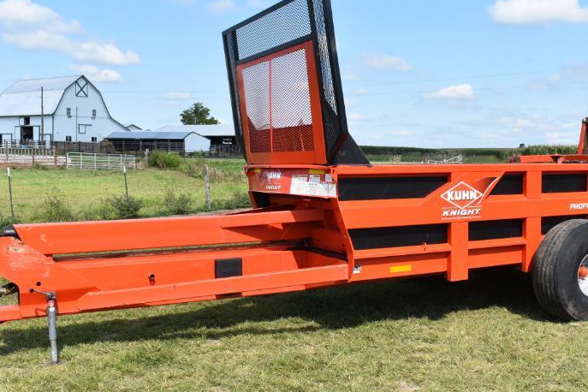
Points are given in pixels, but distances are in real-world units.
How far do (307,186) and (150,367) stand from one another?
1894 mm

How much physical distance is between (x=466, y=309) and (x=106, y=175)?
24.9 meters

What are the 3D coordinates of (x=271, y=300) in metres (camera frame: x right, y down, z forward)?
(-0.23, 1.08, 6.89)

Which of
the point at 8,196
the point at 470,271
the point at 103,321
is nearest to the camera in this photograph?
the point at 103,321

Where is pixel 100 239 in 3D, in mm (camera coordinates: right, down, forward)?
(-1489, 335, 5266)

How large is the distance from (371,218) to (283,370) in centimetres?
140

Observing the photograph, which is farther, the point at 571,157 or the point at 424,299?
the point at 571,157

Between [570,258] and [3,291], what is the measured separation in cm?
462

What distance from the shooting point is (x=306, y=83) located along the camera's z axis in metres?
5.54

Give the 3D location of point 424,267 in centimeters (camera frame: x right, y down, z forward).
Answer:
(113, 62, 570)

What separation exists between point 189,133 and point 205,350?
221ft

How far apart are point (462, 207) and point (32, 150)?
39577 mm

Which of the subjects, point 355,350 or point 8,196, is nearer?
point 355,350

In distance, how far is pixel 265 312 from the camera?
639 cm

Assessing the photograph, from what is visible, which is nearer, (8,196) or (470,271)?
(470,271)

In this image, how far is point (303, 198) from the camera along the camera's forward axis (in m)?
6.17

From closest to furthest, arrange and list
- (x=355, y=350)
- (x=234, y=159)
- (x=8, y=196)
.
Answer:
(x=355, y=350) < (x=8, y=196) < (x=234, y=159)

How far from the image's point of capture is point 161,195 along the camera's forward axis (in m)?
19.2

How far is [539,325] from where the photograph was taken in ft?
18.9

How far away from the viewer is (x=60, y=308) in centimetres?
499

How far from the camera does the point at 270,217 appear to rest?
580 cm

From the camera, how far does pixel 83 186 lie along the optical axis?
2306 centimetres

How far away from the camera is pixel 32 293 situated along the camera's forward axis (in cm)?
492
